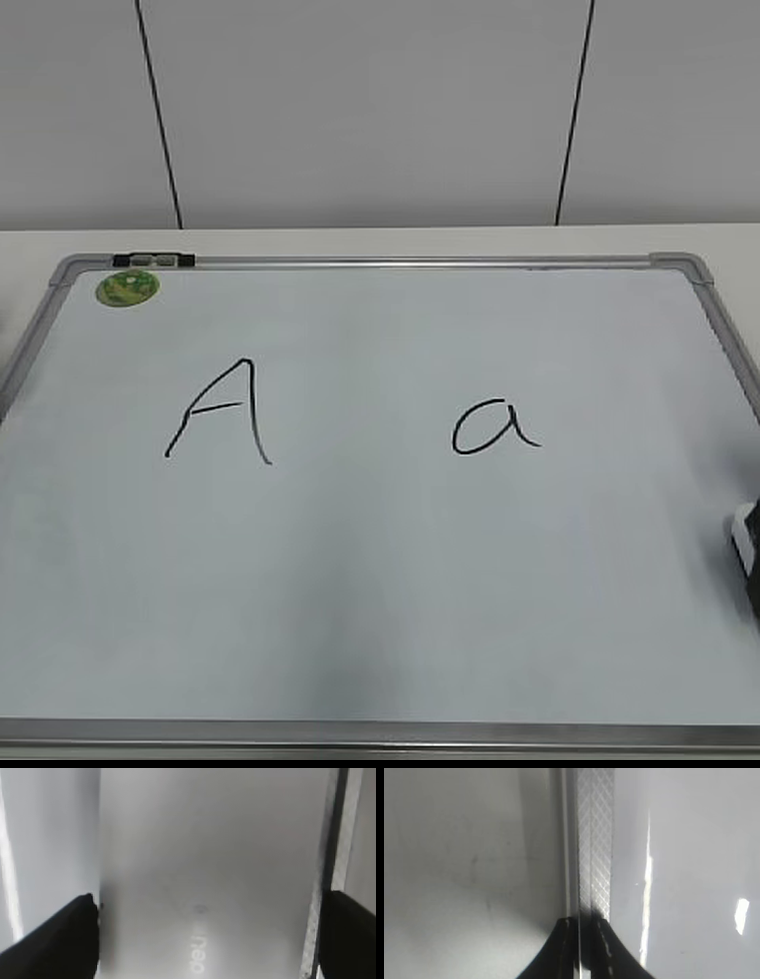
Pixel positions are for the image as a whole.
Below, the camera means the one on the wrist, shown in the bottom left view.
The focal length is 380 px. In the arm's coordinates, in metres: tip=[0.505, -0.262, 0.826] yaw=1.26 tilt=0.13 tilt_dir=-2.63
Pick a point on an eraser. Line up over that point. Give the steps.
Eraser: pixel (209, 869)
Going straight down, the gripper lands at: (207, 919)
Error right in the image ≈ 0.000 m
Error up in the image ≈ 0.019 m
Image right, in the arm's axes = (cos(yaw), sin(yaw)) = (cos(1.26), sin(1.26)) = (0.306, 0.952)
Image up, in the arm's axes = (-sin(yaw), cos(yaw)) = (-0.952, 0.306)
Move = error right × image right + error up × image up = 0.000 × (0.306, 0.952) + 0.019 × (-0.952, 0.306) = (-0.018, 0.006) m
New position = tip + move = (0.505, -0.262) + (-0.018, 0.006) = (0.487, -0.256) m
Distance to move = √((-0.018)² + 0.006²) = 0.019 m
Lined up already (within 0.02 m)? 0.019 < 0.02, so yes
